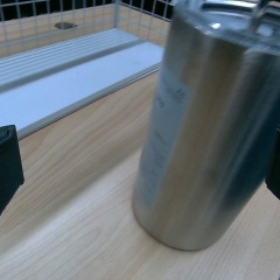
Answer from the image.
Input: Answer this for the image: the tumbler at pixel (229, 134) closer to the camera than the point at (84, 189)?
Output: Yes
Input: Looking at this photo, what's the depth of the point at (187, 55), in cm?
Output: Looks like 12.4 centimetres.
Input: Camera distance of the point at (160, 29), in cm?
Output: Roughly 56.7 centimetres from the viewpoint.
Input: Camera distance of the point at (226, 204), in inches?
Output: Approximately 6.7 inches.
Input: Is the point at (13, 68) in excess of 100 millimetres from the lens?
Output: Yes
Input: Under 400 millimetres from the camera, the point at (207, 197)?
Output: Yes
